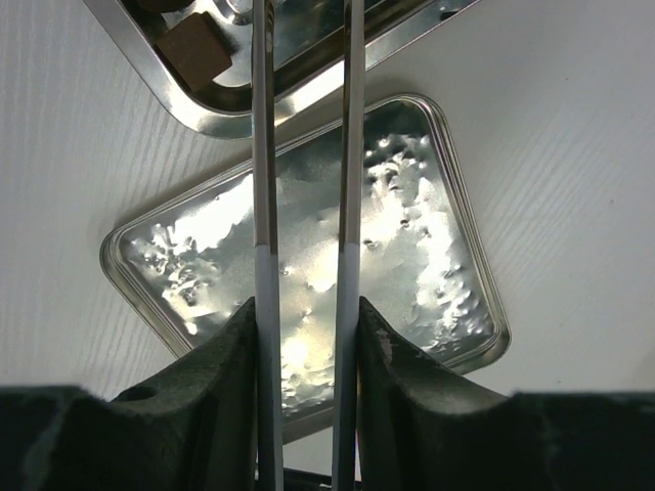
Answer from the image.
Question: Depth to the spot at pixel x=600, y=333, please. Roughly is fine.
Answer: 12 inches

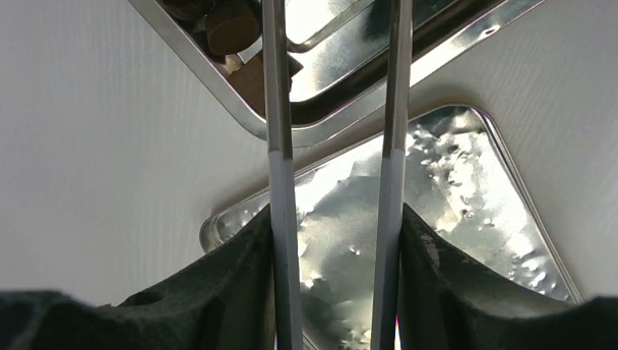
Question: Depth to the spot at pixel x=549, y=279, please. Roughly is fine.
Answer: 10 inches

